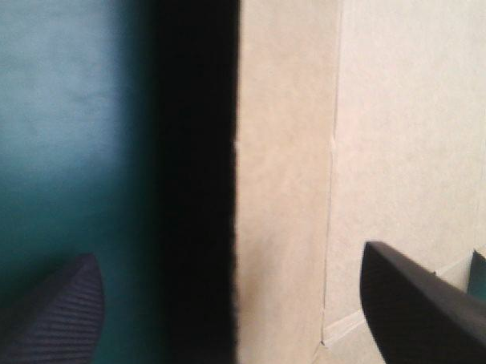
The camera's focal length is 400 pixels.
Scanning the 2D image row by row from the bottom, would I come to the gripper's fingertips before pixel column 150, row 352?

no

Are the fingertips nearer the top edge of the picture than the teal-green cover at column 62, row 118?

no

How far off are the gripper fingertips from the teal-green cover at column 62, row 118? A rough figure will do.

3 in

